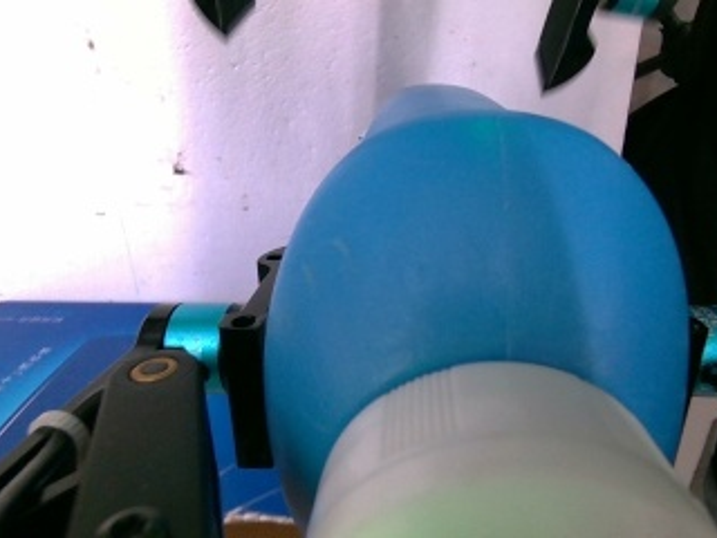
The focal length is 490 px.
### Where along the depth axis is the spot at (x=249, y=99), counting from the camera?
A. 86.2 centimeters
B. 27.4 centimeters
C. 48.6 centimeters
B

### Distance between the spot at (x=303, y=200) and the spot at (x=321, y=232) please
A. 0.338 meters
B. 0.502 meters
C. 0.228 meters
C

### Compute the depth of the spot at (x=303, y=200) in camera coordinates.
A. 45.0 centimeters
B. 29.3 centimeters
B

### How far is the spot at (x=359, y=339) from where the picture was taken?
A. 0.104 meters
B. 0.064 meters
B

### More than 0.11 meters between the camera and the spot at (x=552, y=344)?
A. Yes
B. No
B

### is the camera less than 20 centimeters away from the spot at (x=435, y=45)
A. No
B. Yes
A

